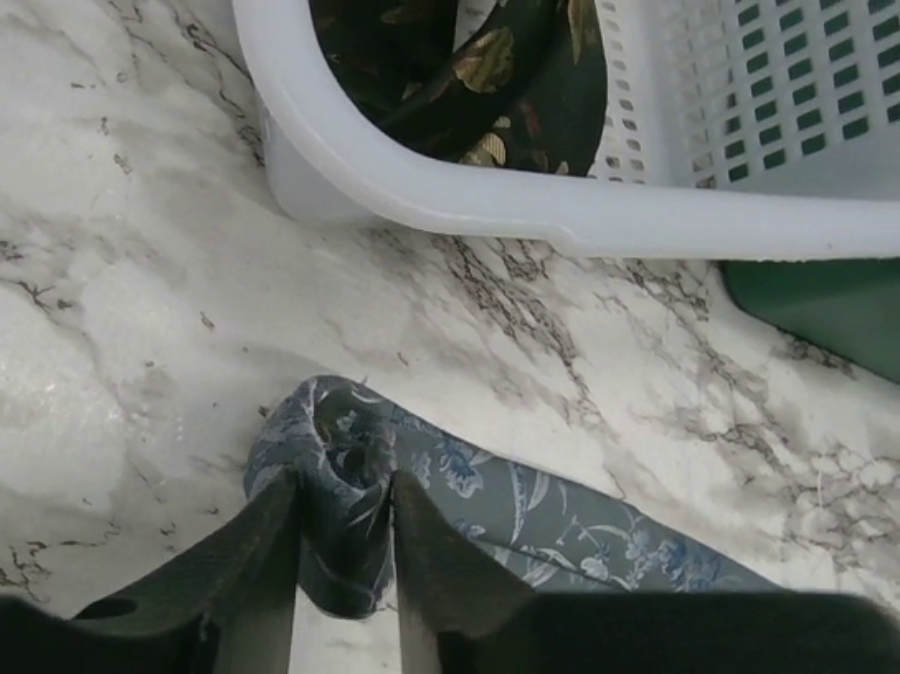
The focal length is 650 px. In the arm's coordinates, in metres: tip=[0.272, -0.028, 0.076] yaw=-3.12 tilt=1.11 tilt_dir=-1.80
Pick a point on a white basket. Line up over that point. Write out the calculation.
White basket: pixel (758, 99)
Going straight down, the gripper lands at: (347, 486)
Error right in the image ≈ 0.191 m
Error up in the image ≈ 0.163 m
Image right, in the arm's axes = (cos(yaw), sin(yaw)) = (cos(-3.12), sin(-3.12)) = (-1.000, -0.022)
Image up, in the arm's axes = (-sin(yaw), cos(yaw)) = (0.022, -1.000)
Move = error right * image right + error up * image up = 0.191 * (-1.000, -0.022) + 0.163 * (0.022, -1.000) = (-0.187, -0.167) m
New position = tip + move = (0.272, -0.028) + (-0.187, -0.167) = (0.085, -0.195) m
Length of the move = sqrt((-0.187)^2 + (-0.167)^2) = 0.251 m
Lined up to begin with (within 0.02 m)? 0.251 >= 0.02, so no
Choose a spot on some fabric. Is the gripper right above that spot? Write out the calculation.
Fabric: pixel (557, 532)
Going straight down, the gripper lands at: (347, 486)
Error right in the image ≈ 0.102 m
Error up in the image ≈ -0.013 m
Image right, in the arm's axes = (cos(yaw), sin(yaw)) = (cos(-3.12), sin(-3.12)) = (-1.000, -0.022)
Image up, in the arm's axes = (-sin(yaw), cos(yaw)) = (0.022, -1.000)
Move = error right * image right + error up * image up = 0.102 * (-1.000, -0.022) + (-0.013) * (0.022, -1.000) = (-0.102, 0.011) m
New position = tip + move = (0.272, -0.028) + (-0.102, 0.011) = (0.170, -0.017) m
Length of the move = sqrt((-0.102)^2 + 0.011^2) = 0.103 m
Lined up (within 0.02 m)? 0.103 >= 0.02, so no
